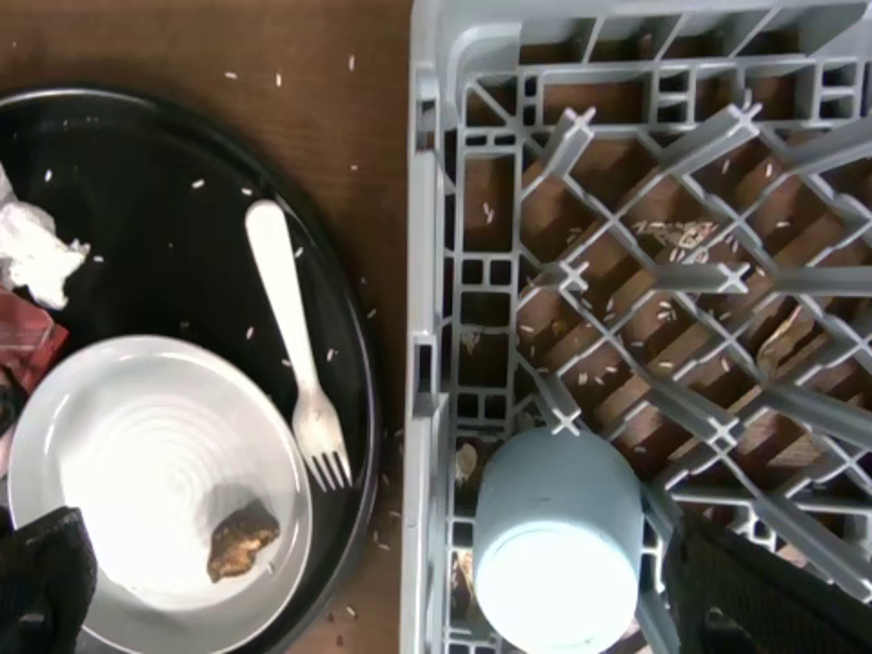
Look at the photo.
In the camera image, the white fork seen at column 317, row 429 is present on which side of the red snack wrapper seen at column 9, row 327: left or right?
right
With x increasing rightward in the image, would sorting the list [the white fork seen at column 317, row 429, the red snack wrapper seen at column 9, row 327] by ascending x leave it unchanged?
no
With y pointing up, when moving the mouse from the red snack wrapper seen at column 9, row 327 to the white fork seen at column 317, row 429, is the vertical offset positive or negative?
negative
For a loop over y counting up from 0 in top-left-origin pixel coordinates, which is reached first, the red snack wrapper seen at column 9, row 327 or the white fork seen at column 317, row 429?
the red snack wrapper
